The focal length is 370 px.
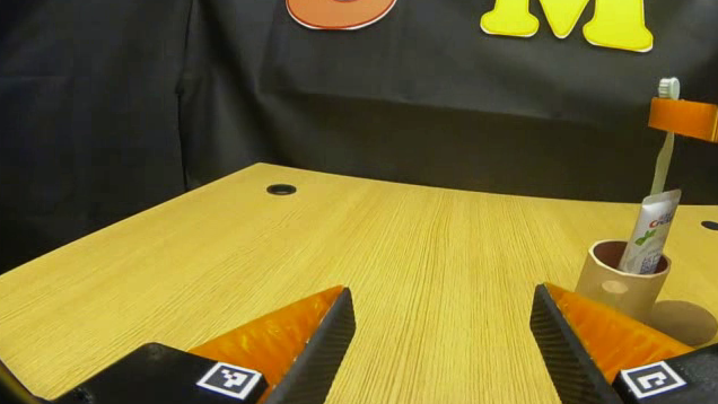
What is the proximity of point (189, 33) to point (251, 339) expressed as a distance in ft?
2.830

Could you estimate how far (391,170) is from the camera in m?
0.717

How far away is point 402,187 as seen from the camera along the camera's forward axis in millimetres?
675

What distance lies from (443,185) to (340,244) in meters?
0.335

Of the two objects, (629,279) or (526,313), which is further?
(526,313)

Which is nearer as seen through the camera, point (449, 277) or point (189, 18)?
point (449, 277)

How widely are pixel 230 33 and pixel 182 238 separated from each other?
54.6cm

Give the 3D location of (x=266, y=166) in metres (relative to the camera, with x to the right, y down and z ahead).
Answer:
(-0.204, -0.081, 0.772)

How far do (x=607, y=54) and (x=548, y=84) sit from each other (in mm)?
143

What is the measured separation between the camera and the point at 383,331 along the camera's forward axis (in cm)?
28.5

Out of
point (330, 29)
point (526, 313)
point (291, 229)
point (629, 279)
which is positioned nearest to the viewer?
point (629, 279)

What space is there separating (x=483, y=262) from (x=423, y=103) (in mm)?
382

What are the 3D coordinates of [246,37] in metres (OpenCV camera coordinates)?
(-0.268, -0.386, 0.691)

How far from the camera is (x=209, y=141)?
0.810 metres

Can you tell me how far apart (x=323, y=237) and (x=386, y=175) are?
1.014 ft

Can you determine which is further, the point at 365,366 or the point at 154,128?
the point at 154,128

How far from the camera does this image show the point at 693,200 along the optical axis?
0.532 meters

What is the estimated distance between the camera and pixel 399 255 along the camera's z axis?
0.413m

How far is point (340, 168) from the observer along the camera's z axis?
0.748m

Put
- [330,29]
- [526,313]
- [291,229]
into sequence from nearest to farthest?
1. [526,313]
2. [291,229]
3. [330,29]

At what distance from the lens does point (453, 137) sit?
65.1 centimetres

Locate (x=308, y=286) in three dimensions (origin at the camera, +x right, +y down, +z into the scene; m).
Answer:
(-0.052, 0.094, 0.348)

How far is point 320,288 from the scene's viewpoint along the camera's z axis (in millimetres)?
345
